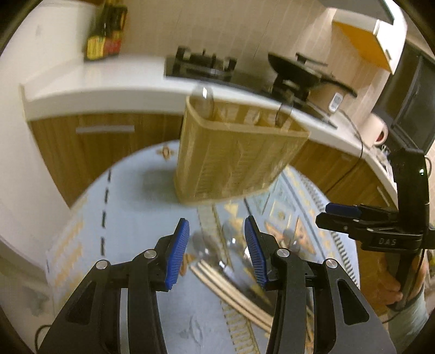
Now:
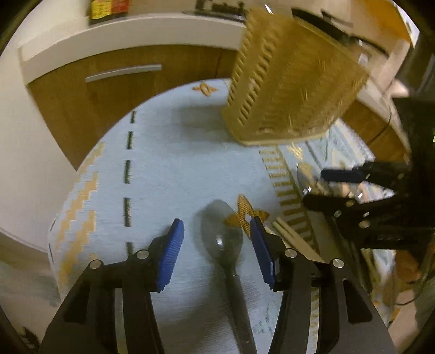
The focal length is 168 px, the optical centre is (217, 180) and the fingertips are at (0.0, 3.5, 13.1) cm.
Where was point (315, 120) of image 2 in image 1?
[249, 182]
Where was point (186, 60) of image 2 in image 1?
[155, 121]
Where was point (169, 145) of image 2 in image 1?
[133, 203]
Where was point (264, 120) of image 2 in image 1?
[197, 189]
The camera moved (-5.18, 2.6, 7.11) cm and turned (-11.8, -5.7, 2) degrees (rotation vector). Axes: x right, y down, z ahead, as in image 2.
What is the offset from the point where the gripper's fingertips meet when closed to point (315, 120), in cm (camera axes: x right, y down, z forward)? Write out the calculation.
Same point in image 1: (249, 182)
Lens distortion: too large to triangulate
Depth by eye ≈ 17.9 cm
Right of the camera ≈ 12.7 cm
Down from the camera ≈ -7.8 cm
Offset = (right, down, depth) - fingertips = (12.7, -7.8, 17.9) - (0.0, 3.5, 13.1) = (12.7, -11.3, 4.8) cm
Between the fingers? no
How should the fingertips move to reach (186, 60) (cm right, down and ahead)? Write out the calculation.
Same point in image 1: (155, 121)
Lens distortion: too large to triangulate
Depth by eye ≈ 22.5 cm
Right of the camera ≈ -5.2 cm
Down from the camera ≈ -20.2 cm
Offset = (right, down, depth) - fingertips = (-5.2, -20.2, 22.5) - (0.0, 3.5, 13.1) = (-5.2, -23.7, 9.4) cm
Between the fingers? no
